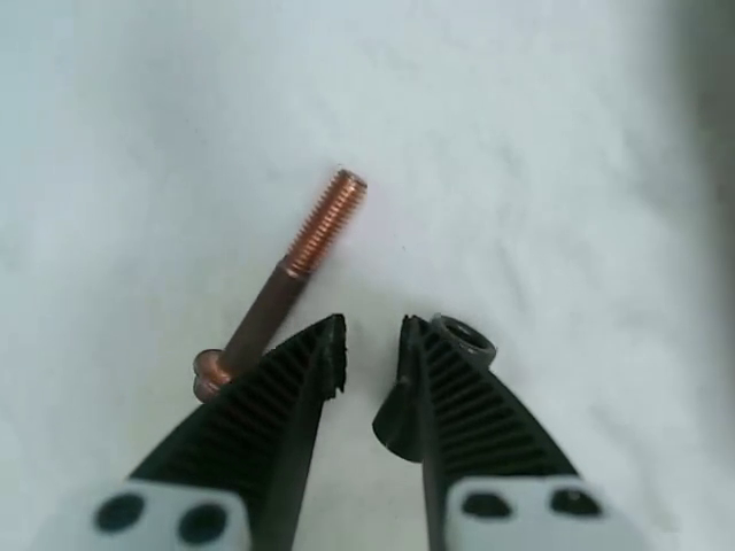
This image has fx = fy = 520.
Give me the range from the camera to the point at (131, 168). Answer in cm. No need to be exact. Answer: Close to 14 cm.
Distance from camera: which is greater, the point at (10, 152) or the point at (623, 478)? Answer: The point at (10, 152) is more distant.
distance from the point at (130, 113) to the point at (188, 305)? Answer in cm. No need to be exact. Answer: Best guess: 5 cm.
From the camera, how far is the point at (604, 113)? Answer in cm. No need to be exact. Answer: Approximately 10 cm.
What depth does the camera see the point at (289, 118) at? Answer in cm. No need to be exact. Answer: Its depth is about 13 cm.
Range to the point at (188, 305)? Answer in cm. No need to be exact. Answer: Somewhere near 14 cm.
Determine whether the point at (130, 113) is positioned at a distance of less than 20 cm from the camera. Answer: Yep.
